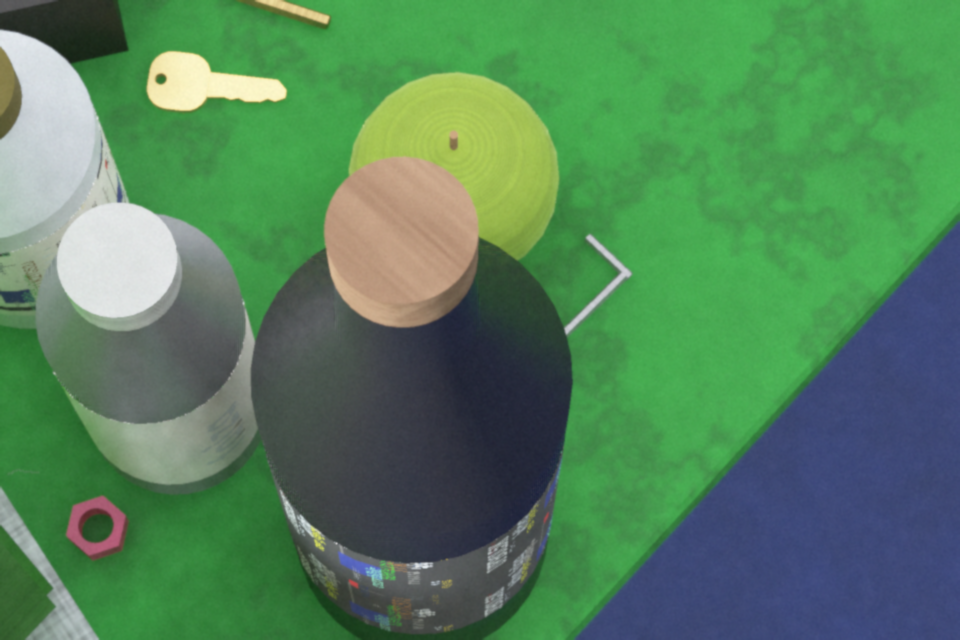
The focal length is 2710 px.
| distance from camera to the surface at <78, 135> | 74.7 centimetres. |
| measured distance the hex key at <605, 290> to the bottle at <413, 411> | 25.1 centimetres. |
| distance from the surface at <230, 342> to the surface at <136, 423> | 3.6 centimetres. |
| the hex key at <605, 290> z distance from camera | 83.5 centimetres. |
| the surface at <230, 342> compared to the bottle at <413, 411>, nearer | The bottle at <413, 411>. |
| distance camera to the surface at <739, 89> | 85.6 centimetres. |
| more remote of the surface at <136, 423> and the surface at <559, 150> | The surface at <559, 150>. |
